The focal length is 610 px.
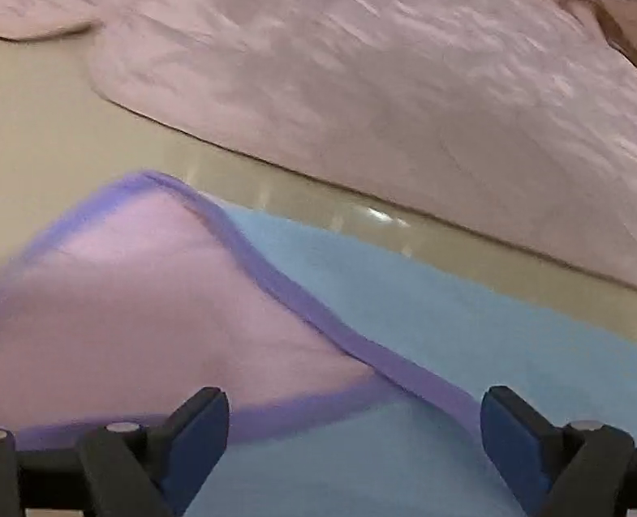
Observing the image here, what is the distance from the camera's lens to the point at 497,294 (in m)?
0.278

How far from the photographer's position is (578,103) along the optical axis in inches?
18.58

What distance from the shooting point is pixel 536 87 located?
1.516ft

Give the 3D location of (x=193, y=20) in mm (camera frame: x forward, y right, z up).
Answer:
(353, -79, 147)

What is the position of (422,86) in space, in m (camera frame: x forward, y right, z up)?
(0.394, 0.069, 0.116)

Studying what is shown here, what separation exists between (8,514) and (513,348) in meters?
0.227

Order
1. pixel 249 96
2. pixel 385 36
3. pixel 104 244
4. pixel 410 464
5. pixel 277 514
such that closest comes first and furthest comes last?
pixel 277 514 → pixel 410 464 → pixel 104 244 → pixel 249 96 → pixel 385 36

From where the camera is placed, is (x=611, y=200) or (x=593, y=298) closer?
(x=593, y=298)

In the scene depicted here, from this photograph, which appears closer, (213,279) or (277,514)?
(277,514)

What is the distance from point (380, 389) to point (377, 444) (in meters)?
0.024

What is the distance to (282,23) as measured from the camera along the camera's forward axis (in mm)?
390

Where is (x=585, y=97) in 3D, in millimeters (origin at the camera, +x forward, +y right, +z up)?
(486, 234, 142)

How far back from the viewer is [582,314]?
290 millimetres

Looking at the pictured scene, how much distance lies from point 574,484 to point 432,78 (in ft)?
1.222

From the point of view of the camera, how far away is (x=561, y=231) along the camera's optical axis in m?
0.326

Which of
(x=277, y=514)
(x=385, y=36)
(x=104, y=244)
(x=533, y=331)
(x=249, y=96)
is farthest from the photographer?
(x=385, y=36)

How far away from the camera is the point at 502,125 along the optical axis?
0.392 m

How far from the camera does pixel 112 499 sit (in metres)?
0.075

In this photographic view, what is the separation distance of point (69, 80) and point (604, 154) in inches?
14.58

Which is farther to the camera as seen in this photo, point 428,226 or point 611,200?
point 611,200

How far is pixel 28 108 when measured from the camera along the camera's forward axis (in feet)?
0.917

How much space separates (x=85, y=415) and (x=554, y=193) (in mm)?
292

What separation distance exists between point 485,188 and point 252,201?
135mm
